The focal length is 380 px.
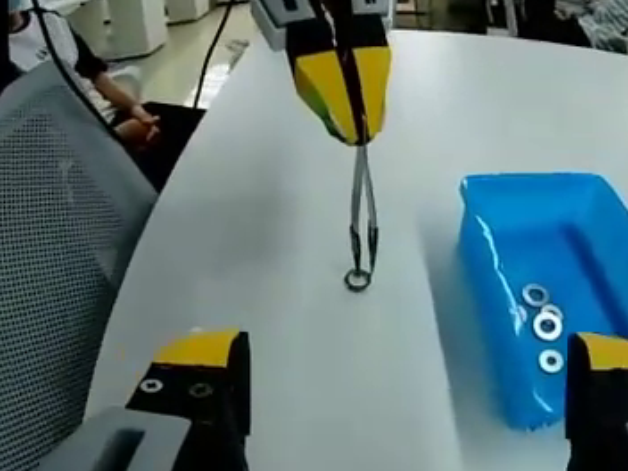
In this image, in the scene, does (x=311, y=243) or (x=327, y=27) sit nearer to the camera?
(x=327, y=27)

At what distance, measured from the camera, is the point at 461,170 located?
1.075 feet

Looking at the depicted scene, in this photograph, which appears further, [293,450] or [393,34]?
[393,34]

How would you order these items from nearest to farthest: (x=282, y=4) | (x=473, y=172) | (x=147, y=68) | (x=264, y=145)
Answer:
(x=282, y=4) < (x=473, y=172) < (x=264, y=145) < (x=147, y=68)

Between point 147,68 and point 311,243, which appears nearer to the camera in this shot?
point 311,243

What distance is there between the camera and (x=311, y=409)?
195mm

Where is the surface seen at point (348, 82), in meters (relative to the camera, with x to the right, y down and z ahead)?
(0.015, -0.076, 0.177)

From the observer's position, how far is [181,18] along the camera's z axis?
339.5 cm

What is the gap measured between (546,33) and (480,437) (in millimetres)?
2359

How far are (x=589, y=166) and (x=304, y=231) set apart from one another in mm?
301

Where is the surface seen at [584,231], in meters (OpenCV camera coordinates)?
(0.211, 0.004, 0.243)

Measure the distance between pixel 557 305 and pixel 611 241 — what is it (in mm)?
67

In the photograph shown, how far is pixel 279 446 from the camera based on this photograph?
0.593 ft

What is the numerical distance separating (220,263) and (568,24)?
2354 mm

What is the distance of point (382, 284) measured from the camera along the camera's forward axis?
249mm

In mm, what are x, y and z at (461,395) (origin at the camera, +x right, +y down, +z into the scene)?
(76, 94, 189)

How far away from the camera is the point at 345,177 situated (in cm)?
33.2

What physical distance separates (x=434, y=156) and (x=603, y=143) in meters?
0.23

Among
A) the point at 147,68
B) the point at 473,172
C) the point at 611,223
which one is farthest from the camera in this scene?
the point at 147,68

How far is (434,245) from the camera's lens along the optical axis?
0.27 m

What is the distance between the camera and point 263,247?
0.28 meters

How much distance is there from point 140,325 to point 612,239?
339mm

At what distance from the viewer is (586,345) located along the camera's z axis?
2.97 inches
